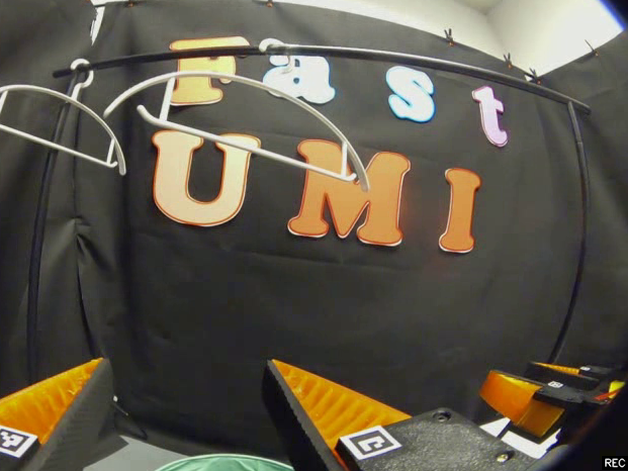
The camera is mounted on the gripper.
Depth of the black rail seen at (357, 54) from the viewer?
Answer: From the lens, the black rail seen at (357, 54) is about 42.4 centimetres away.
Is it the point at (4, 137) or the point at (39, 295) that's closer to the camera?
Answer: Of the point at (4, 137) and the point at (39, 295), nearest the camera position is the point at (4, 137).
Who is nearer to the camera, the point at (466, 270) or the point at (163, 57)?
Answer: Looking at the point at (466, 270) and the point at (163, 57), what sits nearer the lens is the point at (163, 57).
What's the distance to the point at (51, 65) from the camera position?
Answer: In this image, the depth of the point at (51, 65) is roughly 59.5 centimetres.
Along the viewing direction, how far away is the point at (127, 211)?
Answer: The distance between the camera and the point at (127, 211) comes out to 88.3 centimetres.
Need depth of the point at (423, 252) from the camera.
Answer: The estimated depth of the point at (423, 252) from the camera is 96.7 centimetres.
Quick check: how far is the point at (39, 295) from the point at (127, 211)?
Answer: The estimated distance from the point at (127, 211) to the point at (39, 295) is 41.4 centimetres.
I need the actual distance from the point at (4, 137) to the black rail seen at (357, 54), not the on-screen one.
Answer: Going straight from the point at (4, 137) to the black rail seen at (357, 54) covers 79.9 centimetres.
